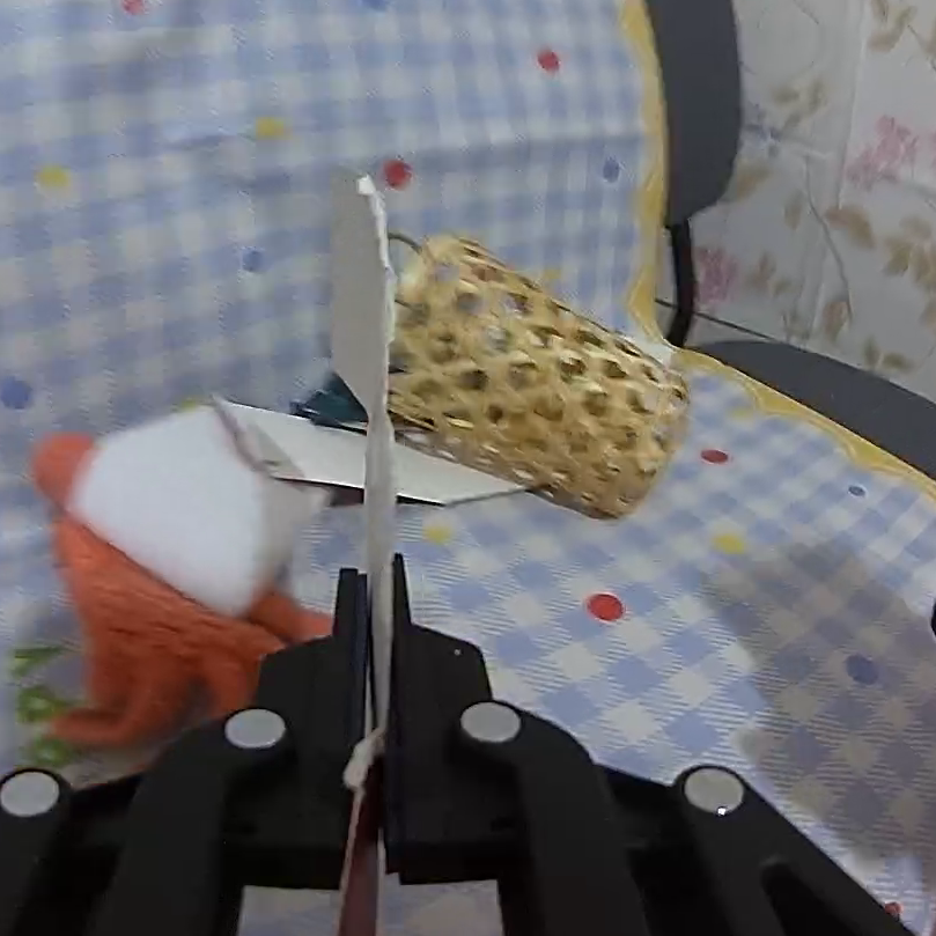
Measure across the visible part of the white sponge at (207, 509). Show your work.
Actual size ≈ 7.4 cm
Edges: (106, 436), (284, 565)
Size in the image = sqrt((284 - 106)^2 + (565 - 436)^2) = 220 px
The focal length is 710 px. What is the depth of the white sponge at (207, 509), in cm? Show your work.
Depth = focal length * actual size / size in the image = 710 * 7.4 / 220 = 23.9 cm
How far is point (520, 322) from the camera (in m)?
0.293
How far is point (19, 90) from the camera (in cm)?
25.1
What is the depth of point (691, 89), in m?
0.431
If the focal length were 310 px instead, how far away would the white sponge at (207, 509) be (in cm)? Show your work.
Depth = focal length * actual size / size in the image = 310 * 7.4 / 220 = 10.4 cm
